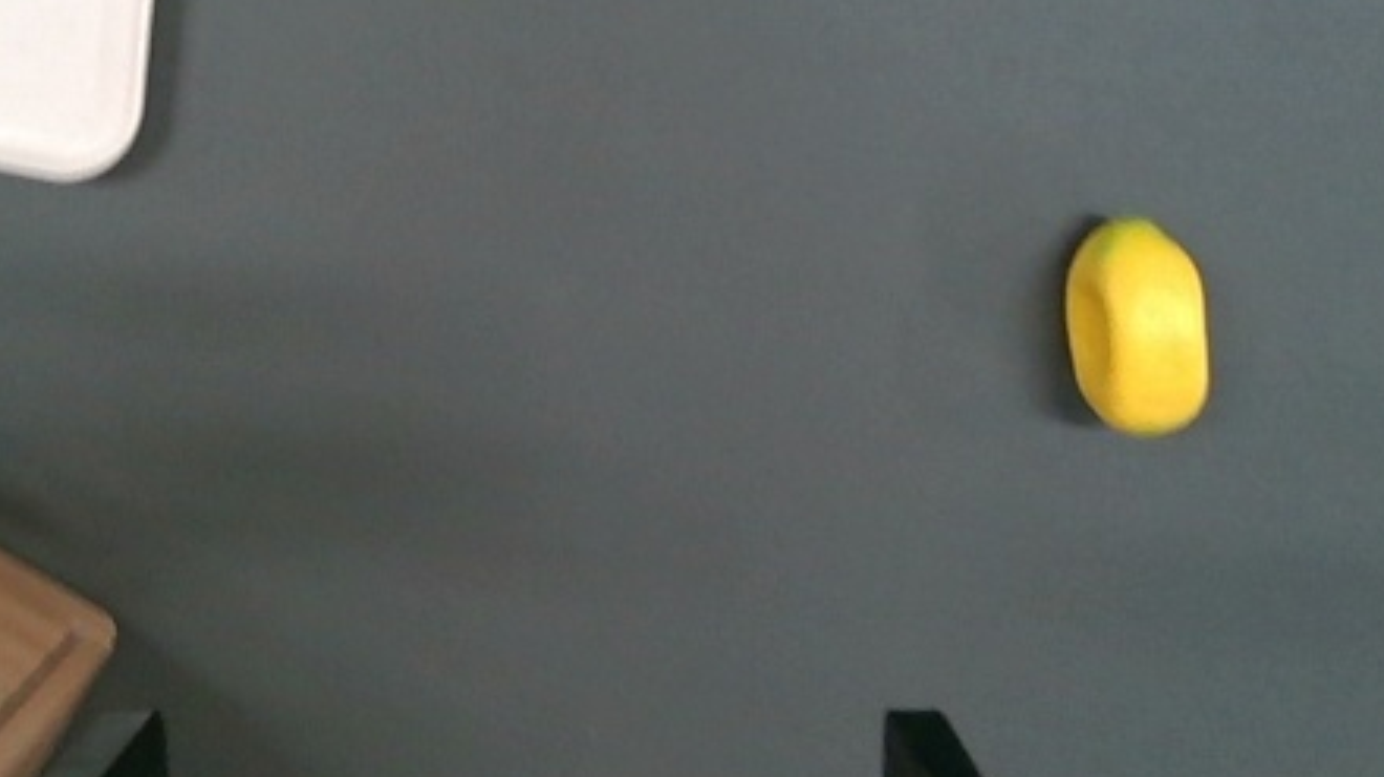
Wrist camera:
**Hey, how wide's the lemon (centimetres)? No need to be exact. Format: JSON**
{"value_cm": 5}

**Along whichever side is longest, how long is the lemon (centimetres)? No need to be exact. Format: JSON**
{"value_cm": 8}

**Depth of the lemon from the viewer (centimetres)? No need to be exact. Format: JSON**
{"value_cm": 45}

